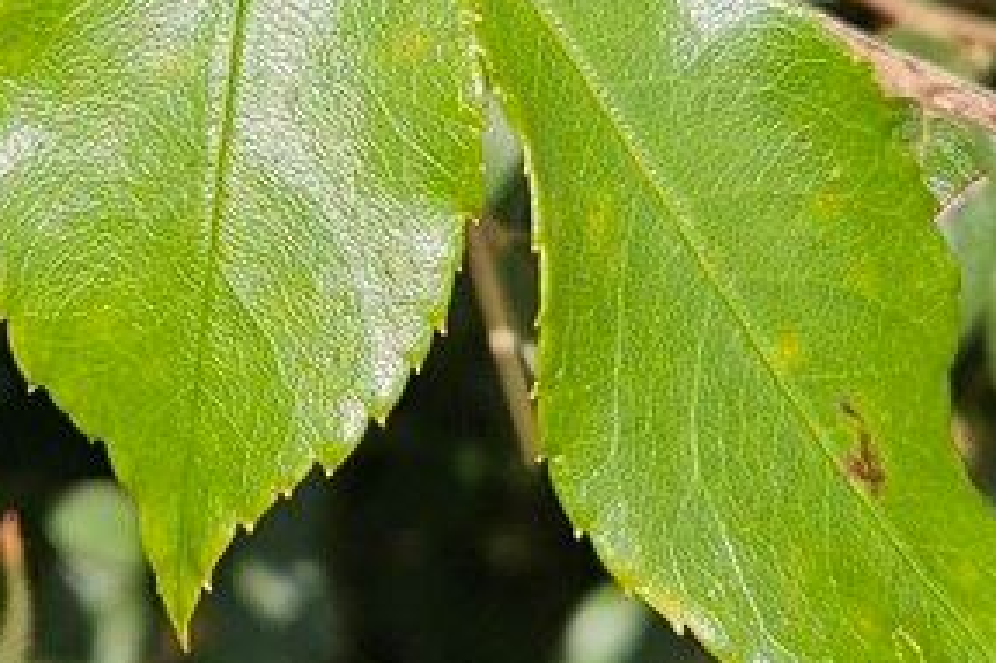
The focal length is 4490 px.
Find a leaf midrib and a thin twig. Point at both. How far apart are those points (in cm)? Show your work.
Leaf midrib: at (720, 286), depth ≈ 18.1 cm
Thin twig: at (504, 341), depth ≈ 20.3 cm
Difference in the image plane ≈ 0.8 cm
Depth difference = 20.3 - 18.1 = 2.2 cm
Total distance = √(difference in the image plane² + depth difference²) = √(0.8² + 2.2²) = 2.3 cm
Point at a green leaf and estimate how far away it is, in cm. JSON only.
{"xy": [223, 157], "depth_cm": 18.0}
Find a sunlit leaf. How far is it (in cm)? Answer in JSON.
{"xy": [754, 338], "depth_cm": 18.1}
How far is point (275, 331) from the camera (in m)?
0.18
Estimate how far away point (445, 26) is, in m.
0.18
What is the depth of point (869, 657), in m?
0.18
